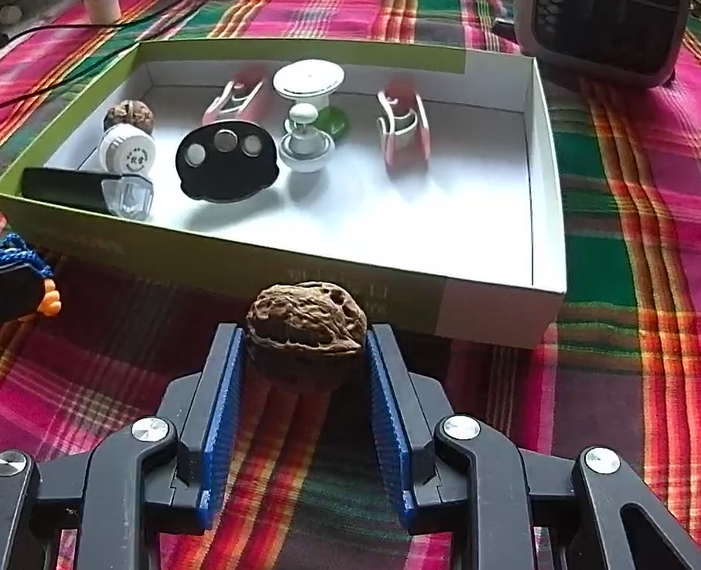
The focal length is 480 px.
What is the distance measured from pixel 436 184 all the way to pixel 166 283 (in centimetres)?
12.6

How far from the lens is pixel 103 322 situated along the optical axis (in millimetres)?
176

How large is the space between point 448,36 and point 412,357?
243mm

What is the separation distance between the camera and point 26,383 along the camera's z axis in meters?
0.158

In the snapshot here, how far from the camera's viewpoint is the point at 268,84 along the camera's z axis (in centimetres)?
24.4

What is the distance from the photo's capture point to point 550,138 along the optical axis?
0.174 metres

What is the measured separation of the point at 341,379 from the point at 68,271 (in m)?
0.150

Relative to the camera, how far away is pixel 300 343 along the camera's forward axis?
110 millimetres

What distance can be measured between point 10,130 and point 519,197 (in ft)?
1.119

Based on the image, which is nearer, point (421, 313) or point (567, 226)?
point (421, 313)

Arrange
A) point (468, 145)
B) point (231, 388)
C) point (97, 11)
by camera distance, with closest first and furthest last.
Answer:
1. point (231, 388)
2. point (468, 145)
3. point (97, 11)

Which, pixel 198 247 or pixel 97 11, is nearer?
pixel 198 247

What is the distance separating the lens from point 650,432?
140 mm

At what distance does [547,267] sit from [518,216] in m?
0.048

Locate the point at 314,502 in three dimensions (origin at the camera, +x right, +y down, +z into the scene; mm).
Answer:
(-9, 67, 136)

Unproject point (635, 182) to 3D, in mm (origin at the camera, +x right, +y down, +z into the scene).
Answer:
(148, -47, 209)

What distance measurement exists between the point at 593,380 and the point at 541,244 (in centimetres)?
5.6

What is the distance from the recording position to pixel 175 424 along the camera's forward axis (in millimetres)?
84

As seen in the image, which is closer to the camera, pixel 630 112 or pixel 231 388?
pixel 231 388

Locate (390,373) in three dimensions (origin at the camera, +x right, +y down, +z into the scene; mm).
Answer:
(9, 19, 102)

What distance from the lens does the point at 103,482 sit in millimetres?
65

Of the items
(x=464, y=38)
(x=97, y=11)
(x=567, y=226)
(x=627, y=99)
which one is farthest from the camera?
(x=97, y=11)

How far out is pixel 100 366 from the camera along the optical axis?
16.4 cm
